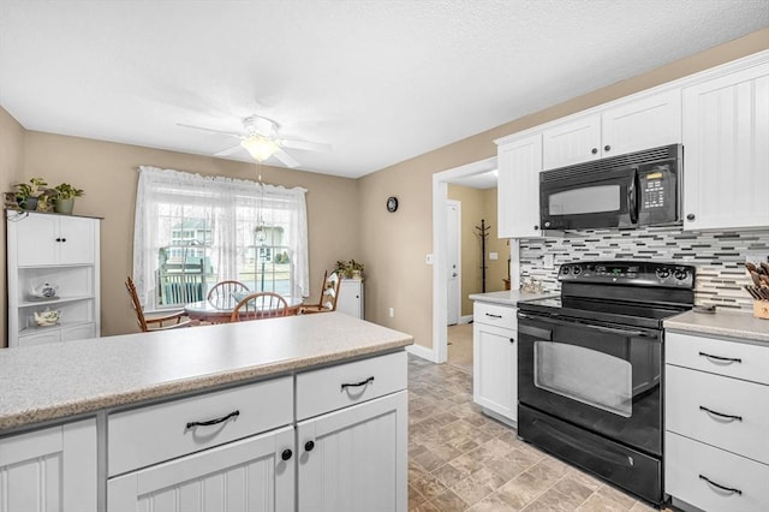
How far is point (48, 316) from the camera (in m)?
3.172
